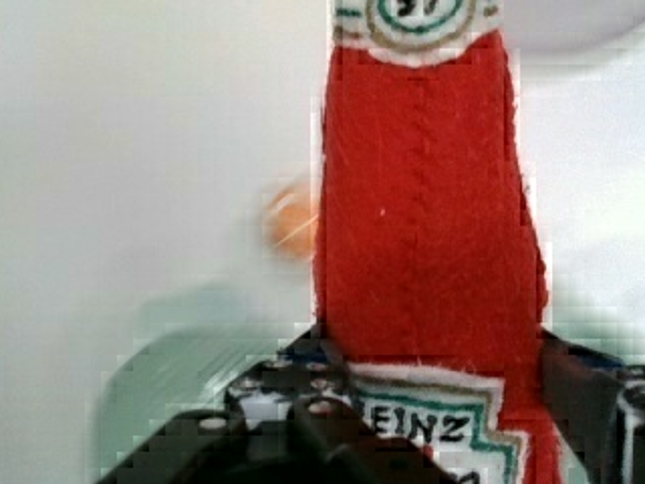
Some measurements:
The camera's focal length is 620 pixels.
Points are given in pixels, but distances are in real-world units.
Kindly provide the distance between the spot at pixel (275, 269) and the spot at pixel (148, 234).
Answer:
91 millimetres
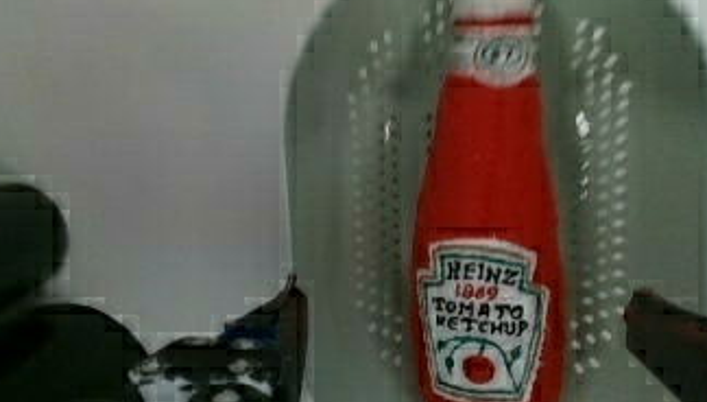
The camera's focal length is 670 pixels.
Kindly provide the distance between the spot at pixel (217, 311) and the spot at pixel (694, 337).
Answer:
222 millimetres
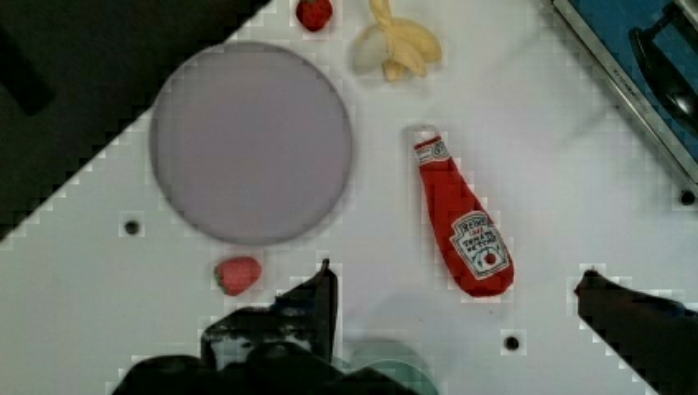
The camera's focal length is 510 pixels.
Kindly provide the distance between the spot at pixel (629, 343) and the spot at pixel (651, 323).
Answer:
13 millimetres
